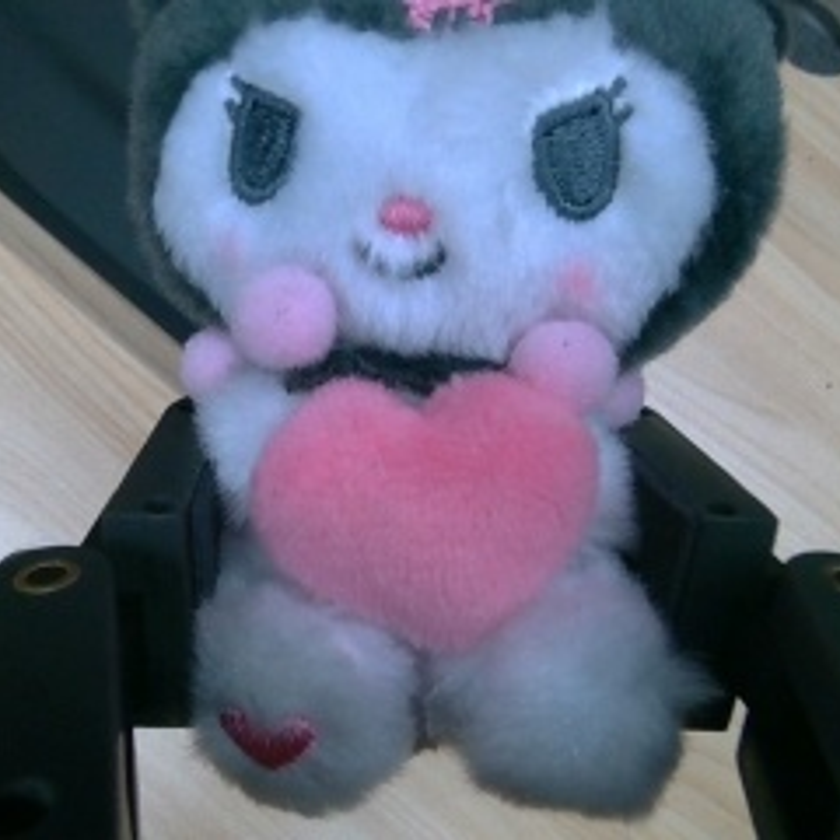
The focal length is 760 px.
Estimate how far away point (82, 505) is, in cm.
28.3
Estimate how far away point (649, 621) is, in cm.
7.8
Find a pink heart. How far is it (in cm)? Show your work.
Position in the image: (421, 505)
Edge pixels: (285, 424), (566, 560)
Span in the image = sqrt((566 - 285)^2 + (560 - 424)^2) = 312 px
Real span: about 3.1 cm
Distance from the camera = focal length * real span / span in the image = 760 * 3.1 / 312 = 7.6 cm
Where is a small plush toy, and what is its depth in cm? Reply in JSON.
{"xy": [460, 183], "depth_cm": 7.4}
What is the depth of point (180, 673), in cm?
8.0
